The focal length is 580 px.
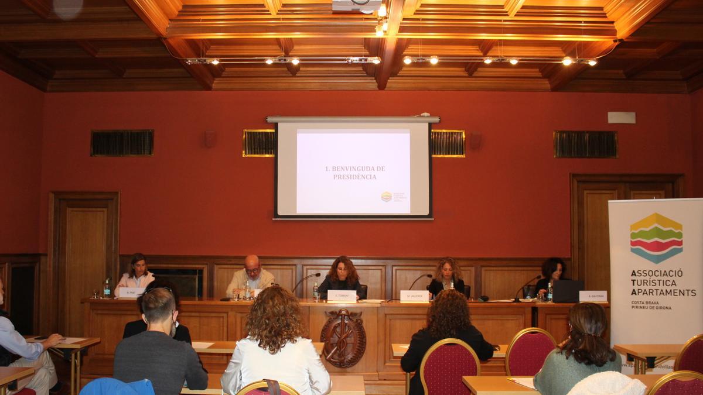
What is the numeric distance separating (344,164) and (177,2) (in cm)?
292

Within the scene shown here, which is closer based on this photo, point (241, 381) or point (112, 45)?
point (241, 381)

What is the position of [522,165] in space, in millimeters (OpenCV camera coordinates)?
(2311, -427, 7867)

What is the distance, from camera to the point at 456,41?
6777mm

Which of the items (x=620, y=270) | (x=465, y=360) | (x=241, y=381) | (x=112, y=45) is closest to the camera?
(x=241, y=381)

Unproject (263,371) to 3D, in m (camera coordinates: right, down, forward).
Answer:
(-0.42, 0.84, 2.80)

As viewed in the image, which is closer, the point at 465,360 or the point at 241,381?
the point at 241,381

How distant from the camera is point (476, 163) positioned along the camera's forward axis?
7.86m

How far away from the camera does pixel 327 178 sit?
768 centimetres

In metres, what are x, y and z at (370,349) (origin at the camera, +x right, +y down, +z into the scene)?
(0.19, 1.51, 5.79)

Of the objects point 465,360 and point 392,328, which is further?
point 392,328

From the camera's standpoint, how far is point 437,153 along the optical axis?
784cm

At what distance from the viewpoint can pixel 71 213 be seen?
7.98 m

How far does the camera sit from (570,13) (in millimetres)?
5938

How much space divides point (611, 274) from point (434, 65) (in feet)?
10.9

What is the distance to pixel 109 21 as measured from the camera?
6059 mm

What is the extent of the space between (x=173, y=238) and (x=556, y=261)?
4.97 m

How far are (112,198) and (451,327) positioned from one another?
226 inches

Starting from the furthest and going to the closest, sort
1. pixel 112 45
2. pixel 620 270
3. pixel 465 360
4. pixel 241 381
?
pixel 112 45
pixel 620 270
pixel 465 360
pixel 241 381

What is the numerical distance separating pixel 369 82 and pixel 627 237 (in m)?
3.76

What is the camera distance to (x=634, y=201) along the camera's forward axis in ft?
19.5

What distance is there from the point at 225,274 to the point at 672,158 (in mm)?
6228

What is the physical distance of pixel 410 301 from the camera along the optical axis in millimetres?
6055
